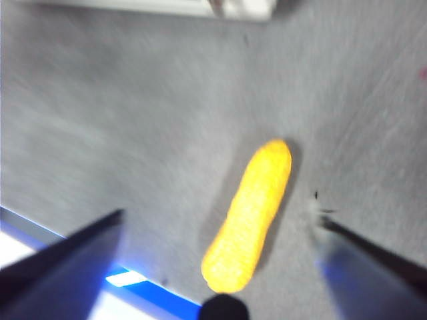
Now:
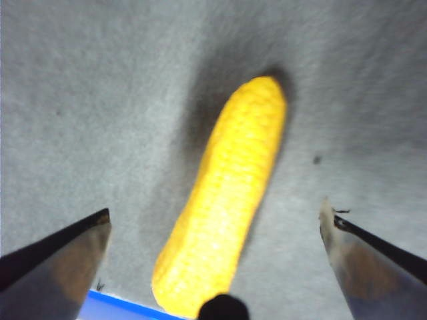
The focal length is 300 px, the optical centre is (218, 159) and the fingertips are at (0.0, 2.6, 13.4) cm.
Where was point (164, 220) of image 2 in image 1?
[214, 232]
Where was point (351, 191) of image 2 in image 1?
[340, 215]
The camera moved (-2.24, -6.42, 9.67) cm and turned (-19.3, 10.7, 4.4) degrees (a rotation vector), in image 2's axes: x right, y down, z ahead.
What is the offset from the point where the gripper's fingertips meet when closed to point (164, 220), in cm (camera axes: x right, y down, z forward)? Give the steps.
Same point in image 1: (214, 232)
Lens distortion: small
With the camera's turn undone = (214, 232) rotated by (19.3, -10.7, -4.4) degrees = (159, 132)
Parallax in y = 132 - 220 = -88 px
Pixels from centre = 132 - 159 = -27 px
Depth = (focal length × move down - pixels from centre × move ahead) / parallax = (300 × (-6.42) - (-27) × 9.67) / (-88) = (-1926 - (-261.09)) / (-88) = -1664.91 / (-88) = 18.9 cm
Right of the camera = (x - centre x) × depth / focal length = (164 - 218) × 18.9 / 300 = -3.4 cm
Down from the camera = (y - centre y) × depth / focal length = (220 - 159) × 18.9 / 300 = 3.8 cm
From the fingertips = (right, down, depth) - fingertips = (-3.4, 3.8, 18.9) - (0.0, 2.6, 13.4) = (-3.4, 1.2, 5.5) cm
Would the fingertips close on that exact spot? no
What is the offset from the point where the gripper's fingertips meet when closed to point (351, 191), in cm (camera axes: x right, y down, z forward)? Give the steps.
Same point in image 1: (340, 215)
Lens distortion: small
With the camera's turn undone = (340, 215) rotated by (19.3, -10.7, -4.4) degrees = (278, 106)
Parallax in y = 106 - 191 = -85 px
Pixels from centre = 106 - 159 = -53 px
Depth = (focal length × move down - pixels from centre × move ahead) / parallax = (300 × (-6.42) - (-53) × 9.67) / (-85) = (-1926 - (-512.51)) / (-85) = -1413.49 / (-85) = 16.6 cm
Right of the camera = (x - centre x) × depth / focal length = (351 - 218) × 16.6 / 300 = 7.4 cm
Down from the camera = (y - centre y) × depth / focal length = (191 - 159) × 16.6 / 300 = 1.8 cm
From the fingertips = (right, down, depth) - fingertips = (7.4, 1.8, 16.6) - (0.0, 2.6, 13.4) = (7.4, -0.8, 3.2) cm
Would the fingertips close on that exact spot? no
